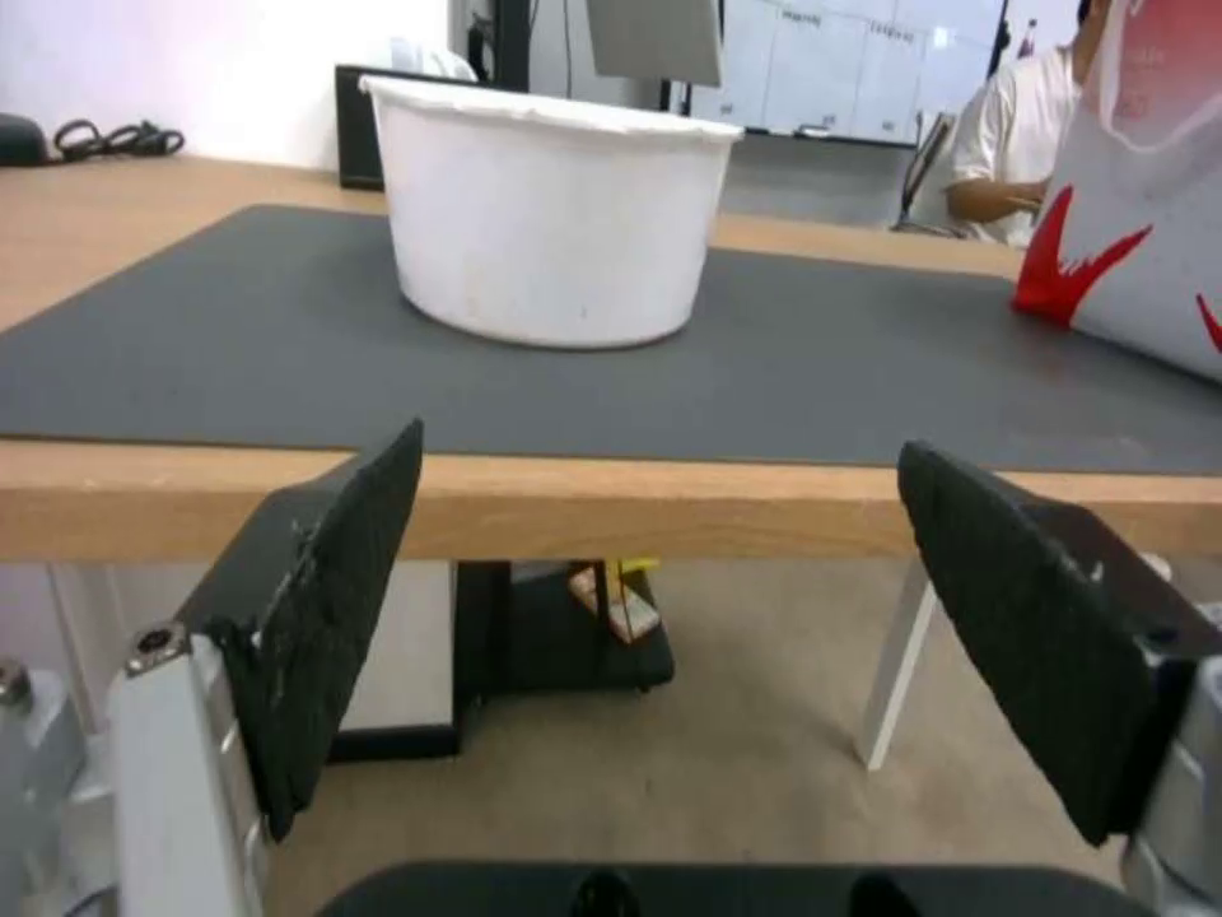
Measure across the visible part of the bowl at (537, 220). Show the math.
True size ≈ 18.8 cm
Edge pixels: (385, 198), (707, 245)
Apparent size = √((707 - 385)² + (245 - 198)²) = 325 px
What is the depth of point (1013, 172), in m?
1.904
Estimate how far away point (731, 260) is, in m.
0.616
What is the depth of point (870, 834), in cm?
110.4
